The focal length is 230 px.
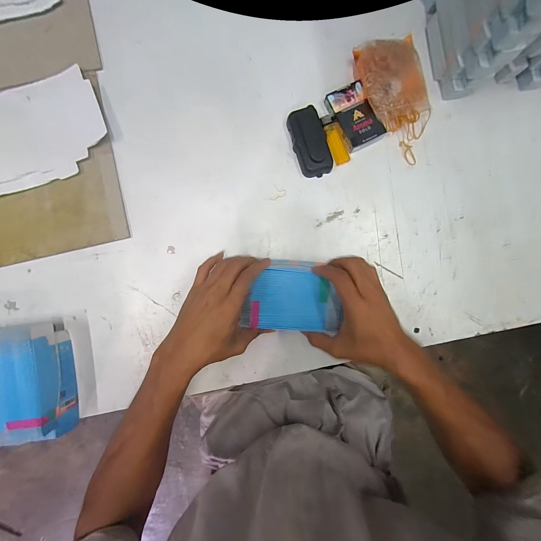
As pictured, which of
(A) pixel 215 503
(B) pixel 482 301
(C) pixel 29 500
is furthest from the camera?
(C) pixel 29 500

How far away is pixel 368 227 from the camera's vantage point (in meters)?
0.384

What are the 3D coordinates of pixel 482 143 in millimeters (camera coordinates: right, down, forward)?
(353, -211, 392)

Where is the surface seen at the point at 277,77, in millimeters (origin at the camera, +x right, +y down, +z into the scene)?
(11, -317, 388)

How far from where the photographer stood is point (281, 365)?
1.216 feet

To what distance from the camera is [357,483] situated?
31.5 centimetres

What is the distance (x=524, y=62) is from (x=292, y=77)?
35.6cm

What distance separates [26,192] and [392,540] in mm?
648

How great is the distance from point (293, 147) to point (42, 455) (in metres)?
1.603

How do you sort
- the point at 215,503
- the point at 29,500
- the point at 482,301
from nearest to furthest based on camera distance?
the point at 215,503, the point at 482,301, the point at 29,500

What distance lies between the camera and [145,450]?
0.265 m

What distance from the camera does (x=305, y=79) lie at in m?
0.386

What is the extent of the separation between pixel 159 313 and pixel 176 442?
0.991m

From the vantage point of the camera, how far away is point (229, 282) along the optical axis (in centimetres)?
27.5

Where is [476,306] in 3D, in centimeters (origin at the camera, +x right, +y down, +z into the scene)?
(32.8, 5.8, 37.5)

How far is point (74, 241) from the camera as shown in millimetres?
374

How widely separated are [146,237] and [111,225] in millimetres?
60

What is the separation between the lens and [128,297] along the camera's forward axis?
0.374 m

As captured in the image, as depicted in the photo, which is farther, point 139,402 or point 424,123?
point 424,123

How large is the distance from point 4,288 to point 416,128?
715 millimetres

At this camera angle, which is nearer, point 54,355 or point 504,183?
point 54,355

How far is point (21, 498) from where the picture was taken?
1.014m

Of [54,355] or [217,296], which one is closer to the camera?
[217,296]
